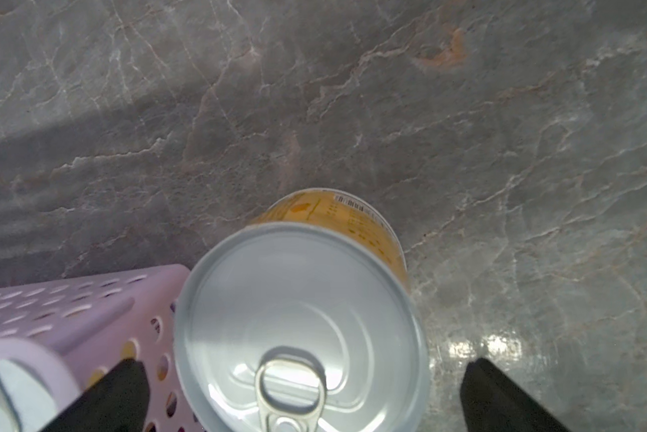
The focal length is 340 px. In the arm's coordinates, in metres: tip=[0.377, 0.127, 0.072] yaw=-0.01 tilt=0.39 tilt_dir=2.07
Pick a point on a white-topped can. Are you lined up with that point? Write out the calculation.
White-topped can: at (303, 352)
Spot straight below the gripper: (303, 376)
Offset right in the picture ≈ 0.000 m
Offset up in the picture ≈ 0.007 m
Picture right, in the arm's axes = (cos(yaw), sin(yaw)) = (cos(-0.01), sin(-0.01)) = (1.000, -0.010)
Picture up, in the arm's axes = (-sin(yaw), cos(yaw)) = (0.010, 1.000)
Move = offset right · picture right + offset up · picture up = 0.000 · (1.000, -0.010) + 0.007 · (0.010, 1.000) = (0.000, 0.007) m
Target = tip + move = (0.377, 0.127) + (0.000, 0.007) = (0.377, 0.134) m
Distance to move = √(0.000² + 0.007²) = 0.007 m
Lined up (within 0.02 m)? 0.007 < 0.02, so yes
